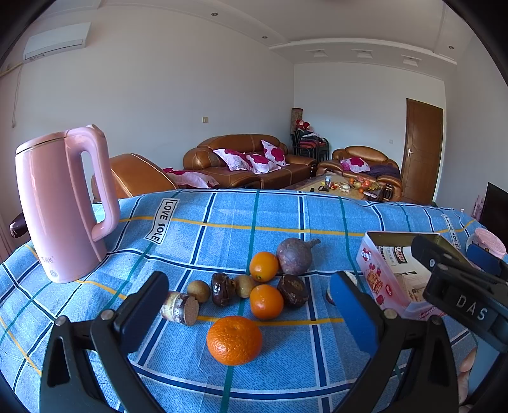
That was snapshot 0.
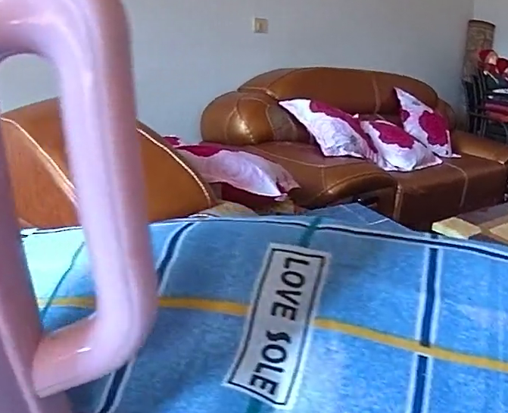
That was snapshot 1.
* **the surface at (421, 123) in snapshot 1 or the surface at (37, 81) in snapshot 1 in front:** the surface at (37, 81) in snapshot 1
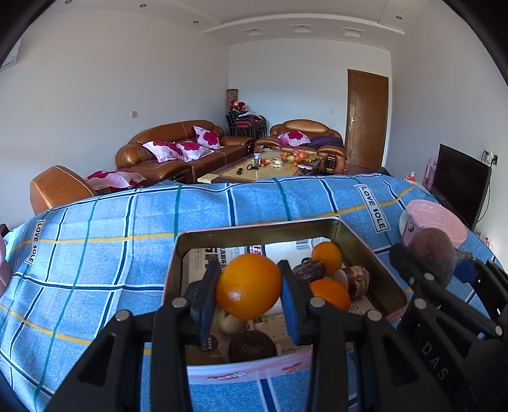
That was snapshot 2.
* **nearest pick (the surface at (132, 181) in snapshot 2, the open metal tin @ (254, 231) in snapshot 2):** the open metal tin @ (254, 231) in snapshot 2
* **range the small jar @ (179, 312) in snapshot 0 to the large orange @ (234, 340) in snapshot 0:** 2.4 inches
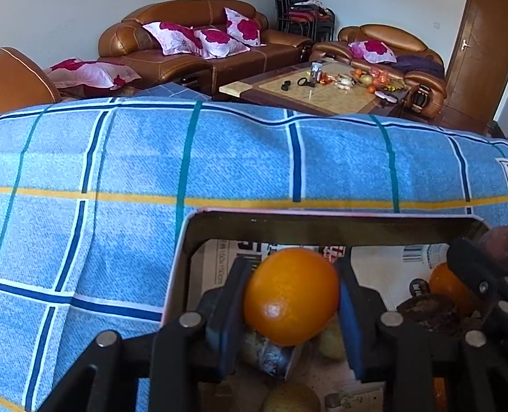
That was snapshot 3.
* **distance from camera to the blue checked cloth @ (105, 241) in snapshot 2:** 8.9 inches
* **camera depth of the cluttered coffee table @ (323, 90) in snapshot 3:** 54.6 inches
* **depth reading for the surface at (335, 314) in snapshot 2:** 2.7 inches
